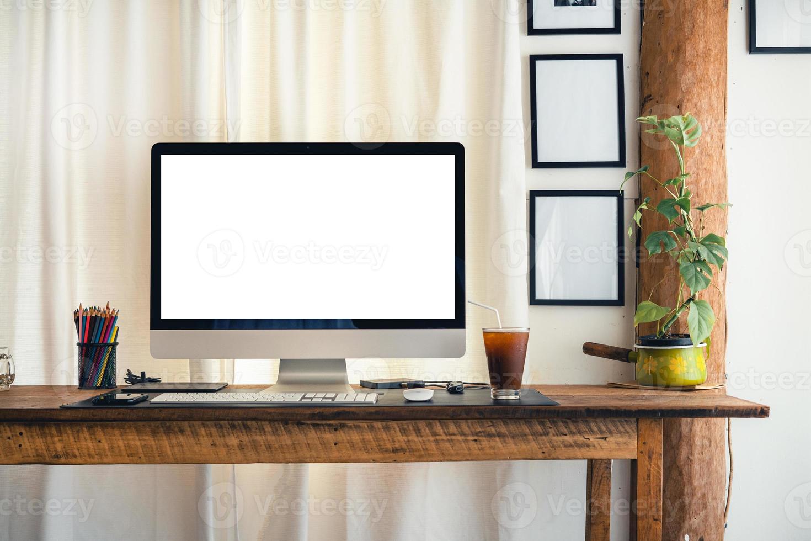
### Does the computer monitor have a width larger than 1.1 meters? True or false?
false

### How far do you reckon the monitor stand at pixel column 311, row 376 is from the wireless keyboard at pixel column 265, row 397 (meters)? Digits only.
0.16

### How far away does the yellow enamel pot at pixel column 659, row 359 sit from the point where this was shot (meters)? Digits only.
1.55

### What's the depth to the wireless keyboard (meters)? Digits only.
1.34

